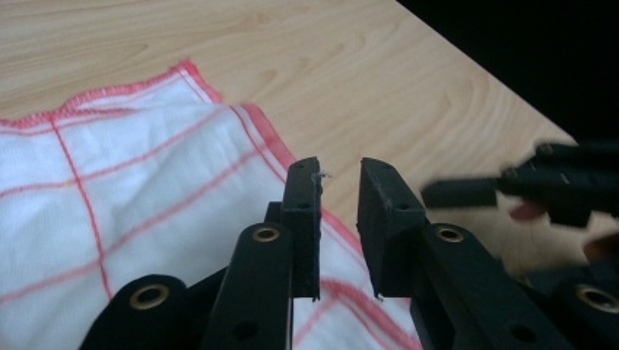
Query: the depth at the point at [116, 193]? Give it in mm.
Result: Approximately 160 millimeters
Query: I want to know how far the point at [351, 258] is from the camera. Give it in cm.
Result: Approximately 17.7 centimeters
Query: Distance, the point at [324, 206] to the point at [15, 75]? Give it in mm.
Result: Approximately 194 millimeters
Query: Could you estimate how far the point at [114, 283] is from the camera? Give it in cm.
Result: Approximately 13.8 centimeters
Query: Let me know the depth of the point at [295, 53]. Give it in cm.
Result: Approximately 26.3 centimeters
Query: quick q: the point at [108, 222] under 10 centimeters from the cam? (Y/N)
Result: N
